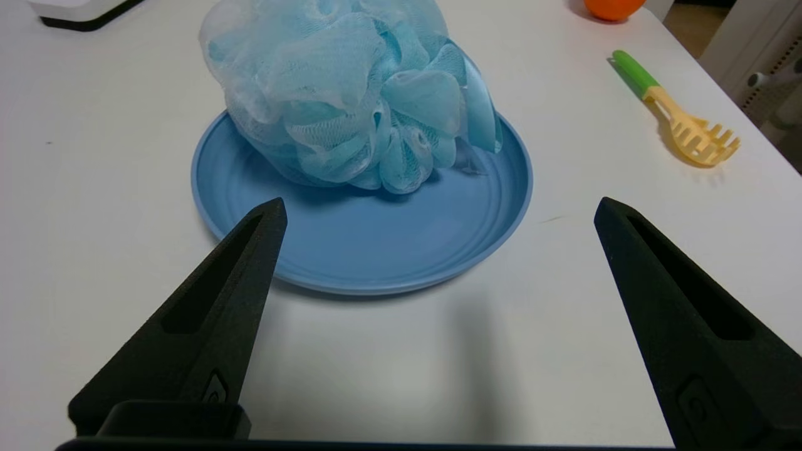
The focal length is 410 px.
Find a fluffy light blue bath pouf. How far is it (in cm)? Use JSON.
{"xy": [347, 88], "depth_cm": 17.1}
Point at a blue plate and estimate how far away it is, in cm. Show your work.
Position in the image: (401, 250)
Opposite edges: (195, 204), (528, 206)
Span in the image = √((528 − 195)² + (206 − 204)²) = 333 px
Actual span ≈ 17.4 cm
Depth = focal length × actual span / span in the image = 410 × 17.4 / 333 = 21.4 cm
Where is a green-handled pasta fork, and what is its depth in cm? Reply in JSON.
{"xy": [673, 106], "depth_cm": 33.4}
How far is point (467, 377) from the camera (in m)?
0.19
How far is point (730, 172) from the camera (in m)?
0.30
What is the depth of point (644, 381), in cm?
19.1
